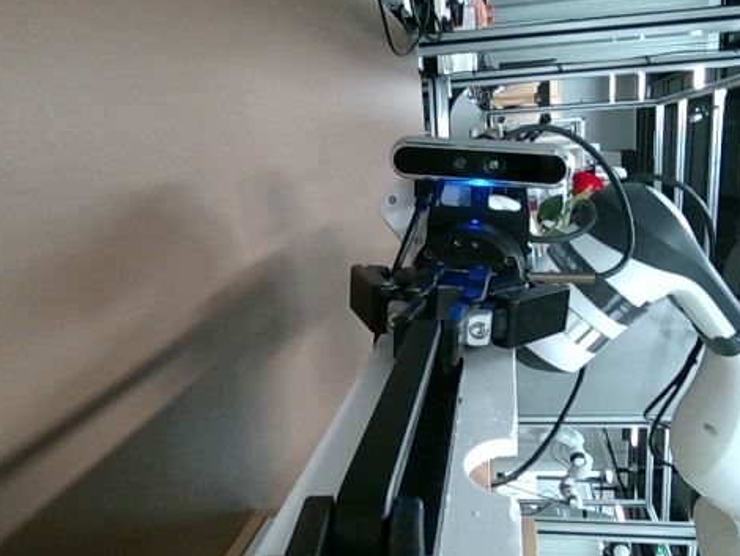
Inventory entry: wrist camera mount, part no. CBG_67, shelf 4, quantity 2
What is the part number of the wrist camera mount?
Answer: CBG_67
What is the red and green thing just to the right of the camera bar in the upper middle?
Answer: A red rose with green leaves
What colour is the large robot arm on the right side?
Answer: The robot arm is mostly white with dark grey sections.
In terms of distance from the camera, by what margin does the point at (137, 266) exceed the point at (473, 525), in cm? Answer in JSON.
Answer: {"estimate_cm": 14.4}
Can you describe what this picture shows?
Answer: A robot arm with a camera and a black gripper mounted on it is seen close up beside a plain pinkish-beige surface, with metal frames and more lab equipment in the background.
whats closer to the camera the point at (43, 512) or the bar at pixel (418, 389)
Answer in JSON.
Answer: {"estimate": "bar at pixel (418, 389)"}
